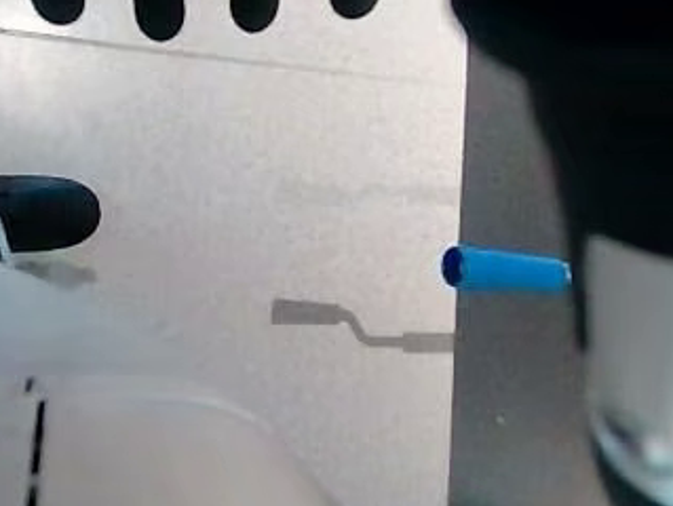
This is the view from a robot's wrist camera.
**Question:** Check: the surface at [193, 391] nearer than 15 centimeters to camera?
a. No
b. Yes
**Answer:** b.

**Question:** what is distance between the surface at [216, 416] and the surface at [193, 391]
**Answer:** 0.008 meters

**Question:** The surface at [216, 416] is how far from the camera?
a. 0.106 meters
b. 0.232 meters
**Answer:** a.

